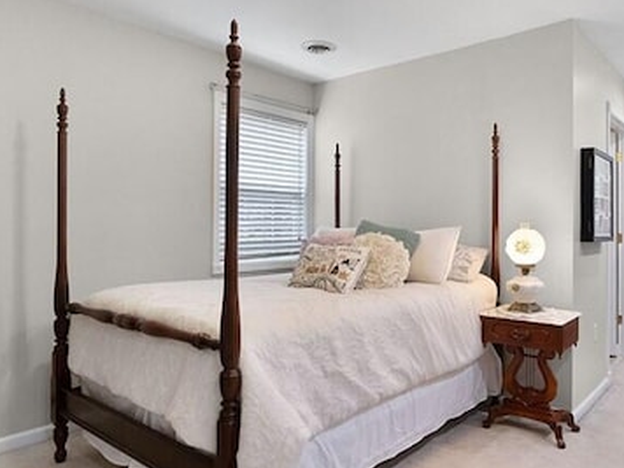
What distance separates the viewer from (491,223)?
341 cm

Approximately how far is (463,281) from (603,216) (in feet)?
4.00

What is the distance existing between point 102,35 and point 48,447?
2415 mm

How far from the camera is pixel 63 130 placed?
2859 millimetres

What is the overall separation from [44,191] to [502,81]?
296cm

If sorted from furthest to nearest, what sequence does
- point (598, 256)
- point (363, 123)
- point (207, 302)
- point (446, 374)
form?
point (363, 123) → point (598, 256) → point (446, 374) → point (207, 302)

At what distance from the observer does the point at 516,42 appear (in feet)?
10.7

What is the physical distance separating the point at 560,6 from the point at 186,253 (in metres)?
2.96

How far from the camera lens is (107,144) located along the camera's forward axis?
3.36m

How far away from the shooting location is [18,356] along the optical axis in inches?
122

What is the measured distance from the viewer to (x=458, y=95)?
11.9ft

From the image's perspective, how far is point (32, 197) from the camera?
122 inches

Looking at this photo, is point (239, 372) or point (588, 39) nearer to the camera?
point (239, 372)

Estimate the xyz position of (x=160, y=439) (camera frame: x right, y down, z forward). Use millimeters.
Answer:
(-579, 805, 2176)

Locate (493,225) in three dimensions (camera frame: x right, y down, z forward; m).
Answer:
(1.25, -0.06, 3.34)

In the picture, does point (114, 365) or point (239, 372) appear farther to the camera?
point (114, 365)

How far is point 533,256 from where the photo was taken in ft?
9.74

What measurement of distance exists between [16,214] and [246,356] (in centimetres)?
191

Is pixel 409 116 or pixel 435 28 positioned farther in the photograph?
pixel 409 116

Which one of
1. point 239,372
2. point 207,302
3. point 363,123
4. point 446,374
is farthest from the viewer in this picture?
point 363,123

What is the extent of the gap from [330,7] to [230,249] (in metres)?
1.89

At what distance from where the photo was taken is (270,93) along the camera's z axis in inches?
170

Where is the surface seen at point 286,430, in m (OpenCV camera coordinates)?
(-0.07, 0.67, 1.82)
